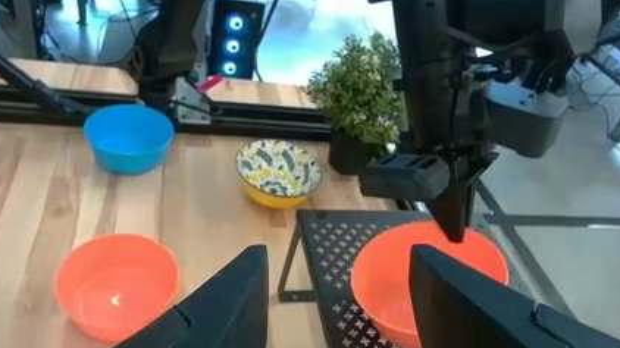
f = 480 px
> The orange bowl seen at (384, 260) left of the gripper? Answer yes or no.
no
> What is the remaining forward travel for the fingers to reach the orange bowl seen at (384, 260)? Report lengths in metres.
approximately 0.264 metres
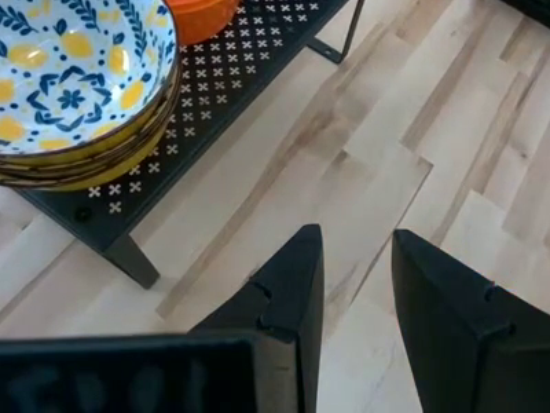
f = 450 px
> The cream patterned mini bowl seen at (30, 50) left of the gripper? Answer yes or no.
yes
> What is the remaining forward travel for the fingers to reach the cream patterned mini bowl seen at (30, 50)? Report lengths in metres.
approximately 0.149 metres
